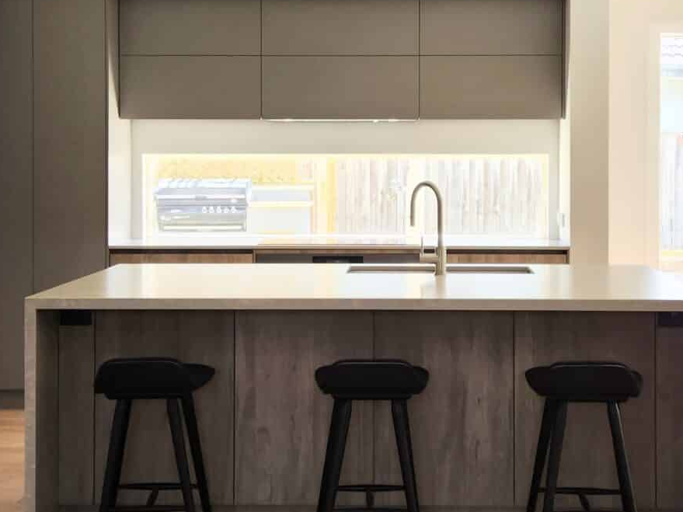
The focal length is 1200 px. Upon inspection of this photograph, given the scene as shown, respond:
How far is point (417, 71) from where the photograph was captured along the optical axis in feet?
22.1

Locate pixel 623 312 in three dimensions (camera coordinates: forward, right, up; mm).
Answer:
(4252, 1005, -200)

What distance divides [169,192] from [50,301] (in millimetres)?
3195

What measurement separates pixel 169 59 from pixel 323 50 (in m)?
0.89

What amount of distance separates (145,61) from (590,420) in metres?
3.69

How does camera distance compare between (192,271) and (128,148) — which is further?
(128,148)

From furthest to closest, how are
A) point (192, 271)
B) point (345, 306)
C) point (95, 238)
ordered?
point (95, 238) > point (192, 271) > point (345, 306)

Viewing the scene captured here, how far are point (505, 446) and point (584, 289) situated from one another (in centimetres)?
63

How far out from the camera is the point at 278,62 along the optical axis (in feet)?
22.3

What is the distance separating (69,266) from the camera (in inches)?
263

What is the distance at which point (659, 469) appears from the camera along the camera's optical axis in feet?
14.1

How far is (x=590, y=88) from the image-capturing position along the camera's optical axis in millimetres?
6458

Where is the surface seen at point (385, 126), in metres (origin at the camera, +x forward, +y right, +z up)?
(7.11, 0.26, 0.78)

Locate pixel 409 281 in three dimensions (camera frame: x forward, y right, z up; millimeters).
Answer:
(4355, 246, -90)

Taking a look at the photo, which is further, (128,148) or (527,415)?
(128,148)

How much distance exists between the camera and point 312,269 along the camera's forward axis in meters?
4.86

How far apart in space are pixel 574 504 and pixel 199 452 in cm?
134

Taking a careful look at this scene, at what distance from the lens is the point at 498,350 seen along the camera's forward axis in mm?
4265

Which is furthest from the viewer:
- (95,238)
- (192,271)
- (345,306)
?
(95,238)

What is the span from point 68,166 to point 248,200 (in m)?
1.11

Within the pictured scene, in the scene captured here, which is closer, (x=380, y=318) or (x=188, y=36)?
(x=380, y=318)

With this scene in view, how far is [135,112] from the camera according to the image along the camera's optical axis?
686 cm

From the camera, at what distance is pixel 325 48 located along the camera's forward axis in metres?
6.77
